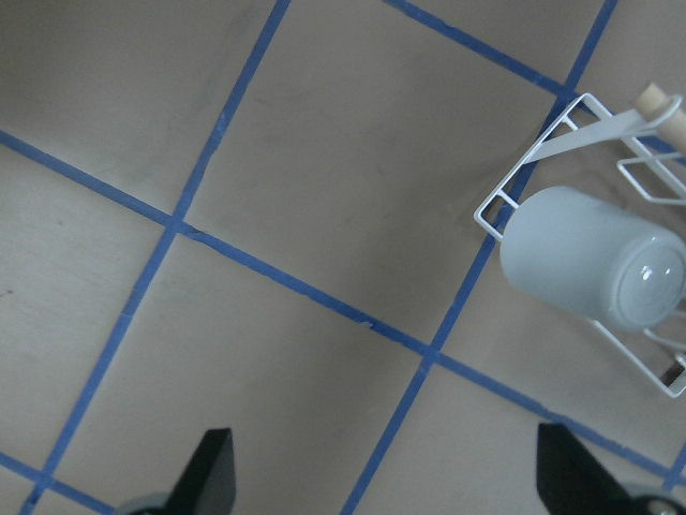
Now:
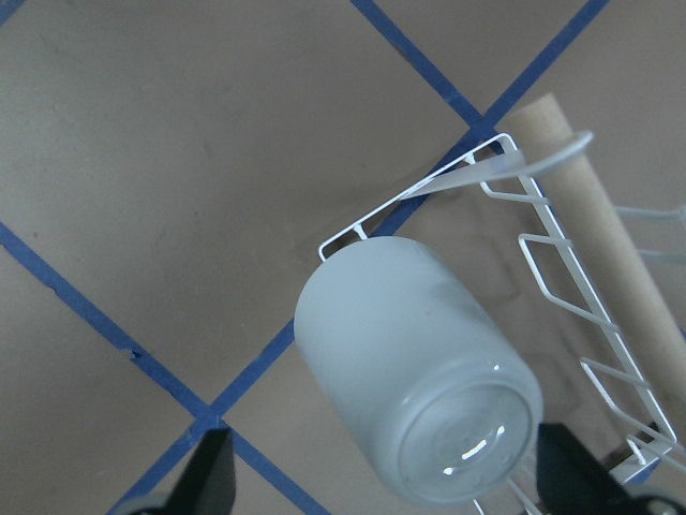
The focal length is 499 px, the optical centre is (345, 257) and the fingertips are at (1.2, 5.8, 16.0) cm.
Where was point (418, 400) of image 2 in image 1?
[620, 267]
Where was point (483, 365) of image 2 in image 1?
[647, 239]
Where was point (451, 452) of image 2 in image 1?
[644, 292]
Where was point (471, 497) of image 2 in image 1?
[657, 320]
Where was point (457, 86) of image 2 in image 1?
[539, 70]
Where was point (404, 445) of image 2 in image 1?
[619, 294]
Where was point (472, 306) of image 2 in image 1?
[623, 212]
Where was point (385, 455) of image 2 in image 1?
[609, 302]
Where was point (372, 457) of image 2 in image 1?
[599, 309]
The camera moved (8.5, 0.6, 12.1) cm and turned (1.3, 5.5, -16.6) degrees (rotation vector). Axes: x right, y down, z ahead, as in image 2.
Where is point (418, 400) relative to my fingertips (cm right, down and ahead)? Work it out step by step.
In image 1: (620, 267)
Lens distortion: small
With the camera's turn undone = (620, 267) rotated by (-1.3, -5.5, 16.6) degrees = (547, 346)
Parallax in x = 547 - 418 = 129 px
Pixels from centre = 547 - 345 = 202 px
Depth = (focal length * move right - pixels from centre * move ahead) / parallax = (499 * 8.5 - 202 * 12.1) / 129 = (4241.5 - 2444.2) / 129 = 1797.3 / 129 = 13.9 cm
Right of the camera = (x - centre x) * depth / focal length = (418 - 345) * 13.9 / 499 = 2.0 cm
Down from the camera = (y - centre y) * depth / focal length = (400 - 257) * 13.9 / 499 = 4.0 cm
Offset = (right, down, depth) - fingertips = (2.0, 4.0, 13.9) - (1.2, 5.8, 16.0) = (0.8, -1.8, -2.1) cm
Is that point where the fingertips would close? no
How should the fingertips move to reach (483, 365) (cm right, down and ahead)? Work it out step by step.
In image 1: (647, 239)
Lens distortion: small
With the camera's turn undone = (647, 239) rotated by (-1.3, -5.5, 16.6) degrees = (577, 327)
Parallax in x = 577 - 483 = 94 px
Pixels from centre = 577 - 345 = 232 px
Depth = (focal length * move right - pixels from centre * move ahead) / parallax = (499 * 8.5 - 232 * 12.1) / 94 = (4241.5 - 2807.2) / 94 = 1434.3 / 94 = 15.3 cm
Right of the camera = (x - centre x) * depth / focal length = (483 - 345) * 15.3 / 499 = 4.2 cm
Down from the camera = (y - centre y) * depth / focal length = (365 - 257) * 15.3 / 499 = 3.3 cm
Offset = (right, down, depth) - fingertips = (4.2, 3.3, 15.3) - (1.2, 5.8, 16.0) = (3.0, -2.5, -0.7) cm
Is that point where the fingertips would close? no
